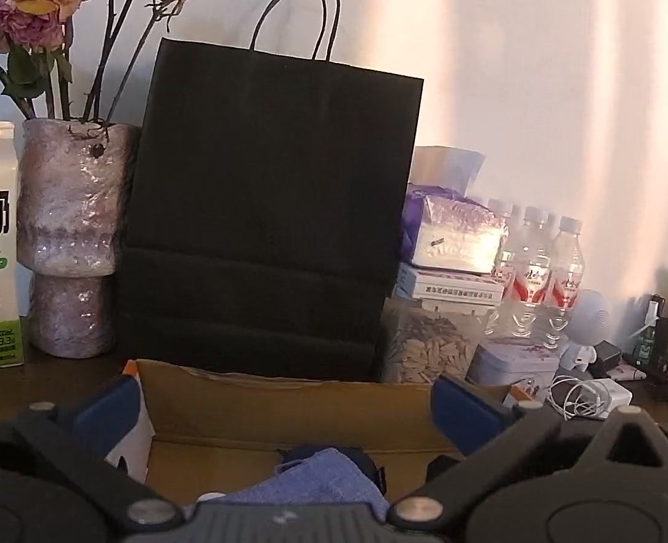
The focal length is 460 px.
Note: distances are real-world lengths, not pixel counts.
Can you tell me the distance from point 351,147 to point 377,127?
1.24 inches

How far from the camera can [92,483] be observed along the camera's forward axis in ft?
0.198

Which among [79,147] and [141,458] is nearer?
[141,458]

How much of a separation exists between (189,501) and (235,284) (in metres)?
0.210

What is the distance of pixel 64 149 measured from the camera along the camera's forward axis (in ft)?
1.143

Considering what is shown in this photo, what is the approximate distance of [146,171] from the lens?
38.6 cm

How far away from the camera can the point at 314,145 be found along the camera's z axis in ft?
1.337

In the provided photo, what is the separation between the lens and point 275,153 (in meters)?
0.405

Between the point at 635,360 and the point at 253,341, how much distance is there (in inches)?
26.22

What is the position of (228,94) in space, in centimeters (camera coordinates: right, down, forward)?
(-9.4, -16.2, 38.7)

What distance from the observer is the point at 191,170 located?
0.394 metres

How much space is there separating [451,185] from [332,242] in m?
0.136

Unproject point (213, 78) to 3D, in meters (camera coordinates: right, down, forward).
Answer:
(-0.107, -0.177, 0.382)

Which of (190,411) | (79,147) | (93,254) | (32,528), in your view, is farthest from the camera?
(93,254)

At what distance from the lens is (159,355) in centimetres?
42.9

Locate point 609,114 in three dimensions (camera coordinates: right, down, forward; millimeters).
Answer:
(435, -238, 587)

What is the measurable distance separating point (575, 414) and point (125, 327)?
1.730 feet

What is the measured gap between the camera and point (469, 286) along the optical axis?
16.79 inches

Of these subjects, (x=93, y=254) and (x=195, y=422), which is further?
(x=93, y=254)

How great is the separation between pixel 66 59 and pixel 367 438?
1.378 feet

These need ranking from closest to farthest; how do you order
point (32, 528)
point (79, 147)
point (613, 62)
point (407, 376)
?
1. point (32, 528)
2. point (79, 147)
3. point (407, 376)
4. point (613, 62)

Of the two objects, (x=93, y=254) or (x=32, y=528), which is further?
(x=93, y=254)

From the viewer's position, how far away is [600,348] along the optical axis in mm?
644
